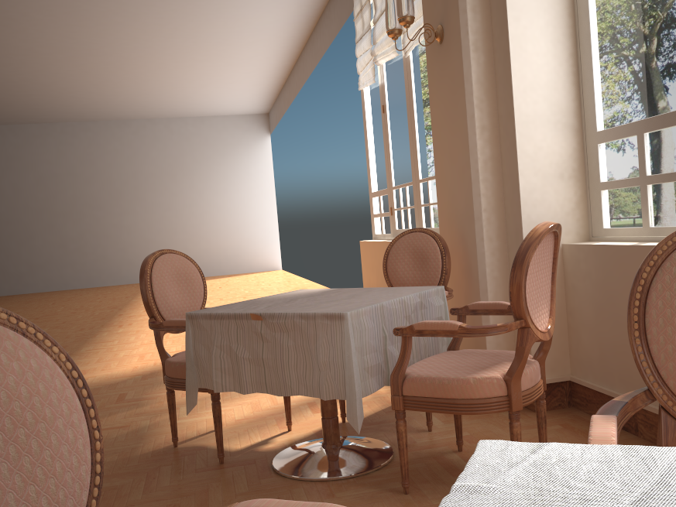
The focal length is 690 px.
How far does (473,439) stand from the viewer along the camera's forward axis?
297 cm

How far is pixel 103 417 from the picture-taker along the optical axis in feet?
12.9

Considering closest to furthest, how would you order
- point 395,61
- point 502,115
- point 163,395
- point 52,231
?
point 502,115 < point 163,395 < point 395,61 < point 52,231

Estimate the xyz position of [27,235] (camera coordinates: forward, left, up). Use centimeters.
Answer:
(1649, 736, 42)

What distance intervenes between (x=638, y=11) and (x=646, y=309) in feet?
6.68

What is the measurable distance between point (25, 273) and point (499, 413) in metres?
15.5

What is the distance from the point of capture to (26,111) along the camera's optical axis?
49.0 ft

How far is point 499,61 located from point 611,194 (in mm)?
843

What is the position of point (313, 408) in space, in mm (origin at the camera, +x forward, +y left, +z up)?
(3730, 134, -841)

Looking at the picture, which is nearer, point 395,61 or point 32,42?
point 395,61

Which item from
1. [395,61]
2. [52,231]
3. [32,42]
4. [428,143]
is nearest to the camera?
[428,143]

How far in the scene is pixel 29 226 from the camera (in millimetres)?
16497

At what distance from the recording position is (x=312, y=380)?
7.99 ft

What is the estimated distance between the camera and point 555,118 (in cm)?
327

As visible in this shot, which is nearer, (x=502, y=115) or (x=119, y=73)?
(x=502, y=115)

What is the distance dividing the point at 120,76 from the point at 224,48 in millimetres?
2472

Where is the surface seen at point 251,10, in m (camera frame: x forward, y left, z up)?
(9.37, 1.18, 3.30)

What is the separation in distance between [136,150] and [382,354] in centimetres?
1557

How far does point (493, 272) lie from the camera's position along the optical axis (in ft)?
11.2

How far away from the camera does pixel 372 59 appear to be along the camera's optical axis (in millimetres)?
6826

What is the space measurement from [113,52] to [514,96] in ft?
30.1

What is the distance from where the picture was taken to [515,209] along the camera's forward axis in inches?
130

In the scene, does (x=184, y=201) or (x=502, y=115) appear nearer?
(x=502, y=115)
